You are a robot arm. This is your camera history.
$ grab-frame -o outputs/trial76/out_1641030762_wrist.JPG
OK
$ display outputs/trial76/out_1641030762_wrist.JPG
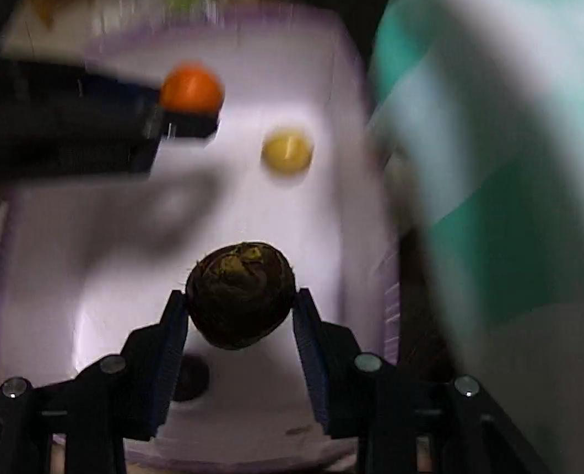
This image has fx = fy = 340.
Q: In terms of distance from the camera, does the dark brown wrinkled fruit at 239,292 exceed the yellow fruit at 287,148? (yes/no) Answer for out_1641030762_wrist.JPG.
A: no
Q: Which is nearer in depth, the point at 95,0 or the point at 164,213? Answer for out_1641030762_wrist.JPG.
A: the point at 164,213
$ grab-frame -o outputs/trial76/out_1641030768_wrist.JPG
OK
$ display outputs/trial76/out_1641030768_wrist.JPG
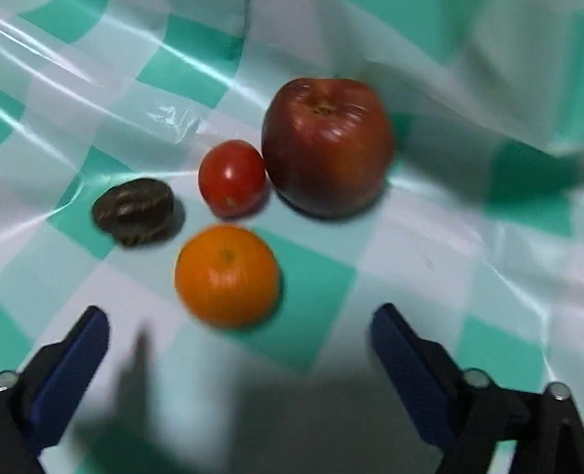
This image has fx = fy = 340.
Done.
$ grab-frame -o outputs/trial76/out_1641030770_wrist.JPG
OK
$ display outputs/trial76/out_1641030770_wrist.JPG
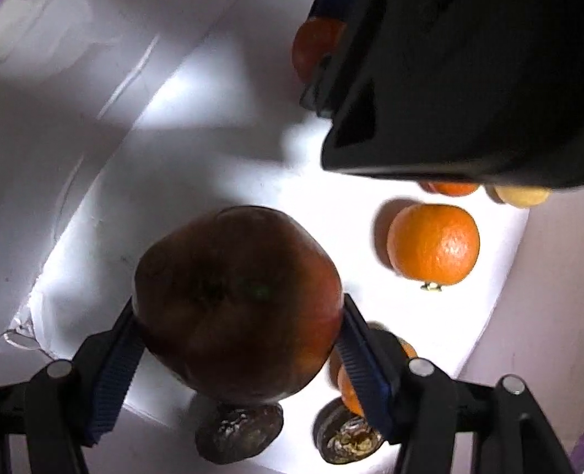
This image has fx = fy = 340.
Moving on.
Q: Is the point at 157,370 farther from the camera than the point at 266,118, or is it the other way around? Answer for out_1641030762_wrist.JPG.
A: the point at 266,118
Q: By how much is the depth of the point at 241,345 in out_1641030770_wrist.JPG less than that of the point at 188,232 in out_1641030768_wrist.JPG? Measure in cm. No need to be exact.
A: 9 cm
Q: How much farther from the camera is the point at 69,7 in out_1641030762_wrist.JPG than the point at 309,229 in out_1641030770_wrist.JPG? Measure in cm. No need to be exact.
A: 96 cm
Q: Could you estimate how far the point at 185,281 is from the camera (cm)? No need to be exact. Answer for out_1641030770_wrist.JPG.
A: ~8 cm
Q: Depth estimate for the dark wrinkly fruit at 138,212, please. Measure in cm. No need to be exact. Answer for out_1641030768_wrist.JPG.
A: ~14 cm
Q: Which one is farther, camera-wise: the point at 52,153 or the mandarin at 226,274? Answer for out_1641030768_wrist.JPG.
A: the point at 52,153
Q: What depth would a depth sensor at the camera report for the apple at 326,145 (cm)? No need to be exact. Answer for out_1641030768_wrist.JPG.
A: ~14 cm
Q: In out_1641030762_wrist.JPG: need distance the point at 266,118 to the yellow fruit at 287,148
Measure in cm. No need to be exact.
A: ~7 cm
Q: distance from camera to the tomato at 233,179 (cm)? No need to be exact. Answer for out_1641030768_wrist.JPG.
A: ~15 cm
